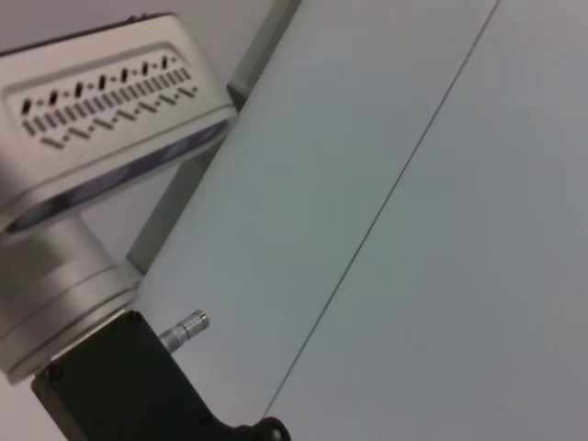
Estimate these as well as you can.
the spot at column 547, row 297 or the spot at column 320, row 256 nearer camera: the spot at column 547, row 297
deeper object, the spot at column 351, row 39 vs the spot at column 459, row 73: the spot at column 351, row 39
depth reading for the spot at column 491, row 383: 42.6 centimetres
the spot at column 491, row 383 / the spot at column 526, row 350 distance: 3.7 centimetres
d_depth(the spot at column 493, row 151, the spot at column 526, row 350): 7.8 centimetres
